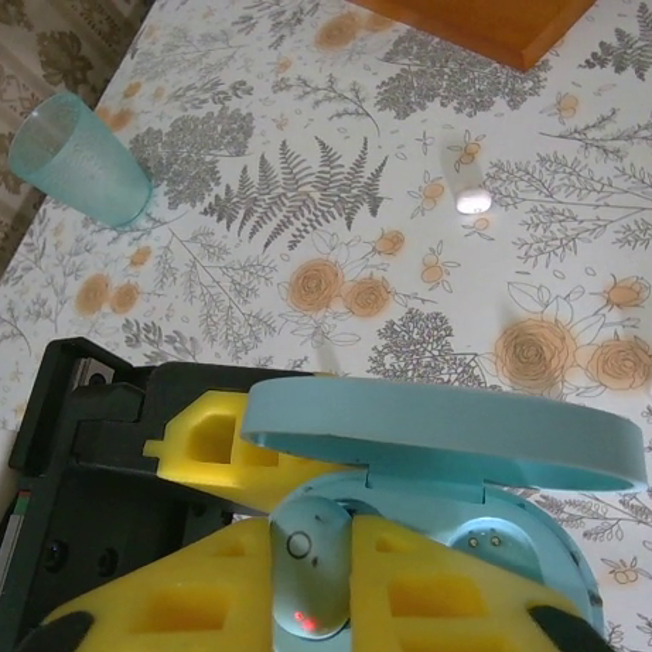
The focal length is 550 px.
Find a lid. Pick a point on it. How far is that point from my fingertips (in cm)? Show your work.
Where the fingertips would meet: at (309, 549), depth ≈ 9.3 cm
Lid: at (434, 432), depth ≈ 6.7 cm
Forward = object depth - fingertip depth = 6.7 - 9.3 = -2.6 cm
Right of the fingertips ≈ 1.5 cm
Down from the fingertips ≈ -2.4 cm
Straight-line distance = √(forward² + right² + down²) = √((-2.6)² + 1.5² + (-2.4)²) = 3.8 cm
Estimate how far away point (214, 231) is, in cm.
44.0
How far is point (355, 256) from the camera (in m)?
0.369
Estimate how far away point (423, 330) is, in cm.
32.7
